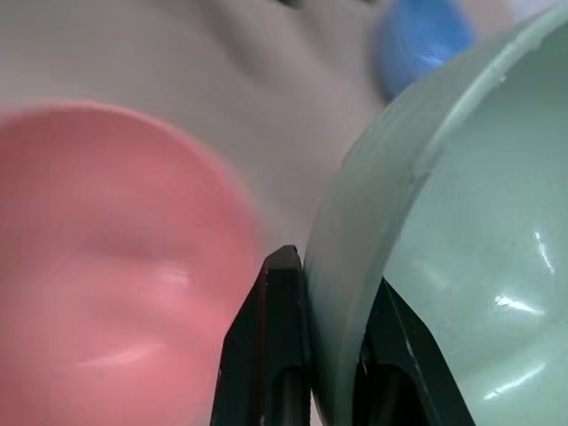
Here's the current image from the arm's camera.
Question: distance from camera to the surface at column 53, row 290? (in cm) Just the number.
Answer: 16.1

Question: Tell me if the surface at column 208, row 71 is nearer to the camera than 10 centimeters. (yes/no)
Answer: no

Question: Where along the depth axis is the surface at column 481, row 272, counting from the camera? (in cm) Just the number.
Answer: 13.1

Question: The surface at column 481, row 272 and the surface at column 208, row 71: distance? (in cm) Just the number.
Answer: 19.5

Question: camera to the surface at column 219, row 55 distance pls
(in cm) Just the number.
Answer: 24.1

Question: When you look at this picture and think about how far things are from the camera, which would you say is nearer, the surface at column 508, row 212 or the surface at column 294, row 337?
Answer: surface at column 294, row 337

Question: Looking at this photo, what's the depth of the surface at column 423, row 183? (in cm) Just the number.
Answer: 5.4

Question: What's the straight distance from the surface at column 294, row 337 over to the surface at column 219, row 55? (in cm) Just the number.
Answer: 22.6

